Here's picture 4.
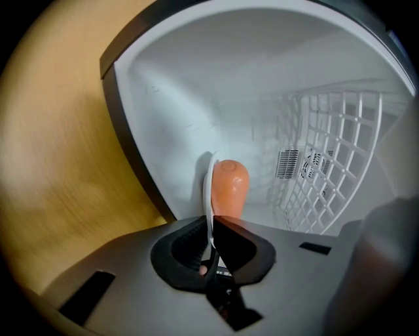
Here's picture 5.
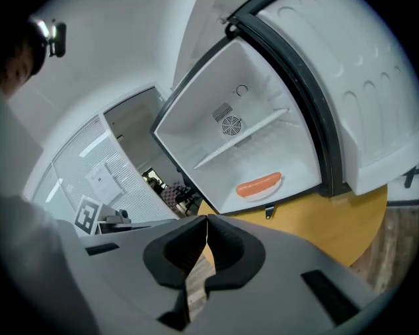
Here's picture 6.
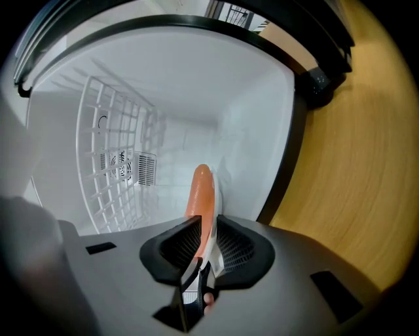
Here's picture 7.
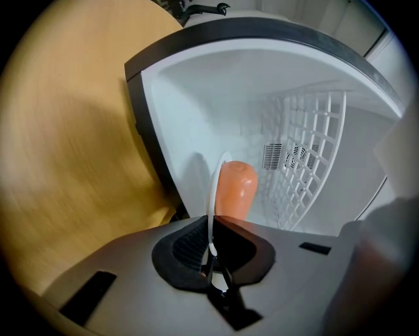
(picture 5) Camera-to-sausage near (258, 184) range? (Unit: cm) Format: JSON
{"estimate_cm": 32.6}
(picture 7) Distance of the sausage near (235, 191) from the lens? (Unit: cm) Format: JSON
{"estimate_cm": 10.9}
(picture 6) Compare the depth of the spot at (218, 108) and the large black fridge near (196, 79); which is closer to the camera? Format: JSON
{"estimate": "large black fridge near (196, 79)"}
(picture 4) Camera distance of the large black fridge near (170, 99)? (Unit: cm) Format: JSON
{"estimate_cm": 6.4}
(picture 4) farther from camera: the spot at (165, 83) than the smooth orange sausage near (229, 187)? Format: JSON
{"estimate": false}
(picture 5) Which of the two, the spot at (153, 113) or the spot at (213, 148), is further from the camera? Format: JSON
{"estimate": "spot at (153, 113)"}
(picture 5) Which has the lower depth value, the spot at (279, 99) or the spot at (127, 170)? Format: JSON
{"estimate": "spot at (279, 99)"}
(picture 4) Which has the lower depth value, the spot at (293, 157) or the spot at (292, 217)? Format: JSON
{"estimate": "spot at (293, 157)"}
